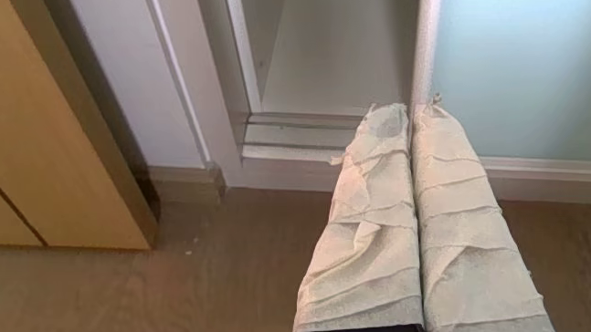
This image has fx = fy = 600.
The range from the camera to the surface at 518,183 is 84 cm.
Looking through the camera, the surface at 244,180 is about 89 cm away.
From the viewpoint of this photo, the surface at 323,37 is 100 cm away.
